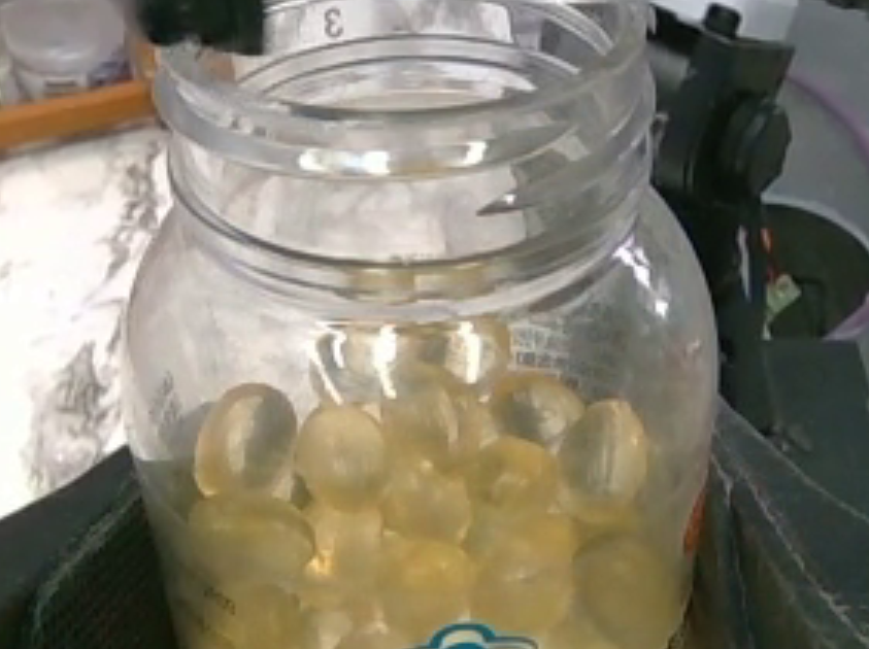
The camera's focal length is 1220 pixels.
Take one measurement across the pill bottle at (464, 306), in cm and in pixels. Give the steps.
Physical span ≈ 4.8 cm
Edges: (144, 259), (716, 344)
Span in pixels = sqrt((716 - 144)^2 + (344 - 259)^2) = 578 px
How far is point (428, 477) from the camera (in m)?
0.091
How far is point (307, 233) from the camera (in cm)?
8.6
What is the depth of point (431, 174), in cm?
8.4
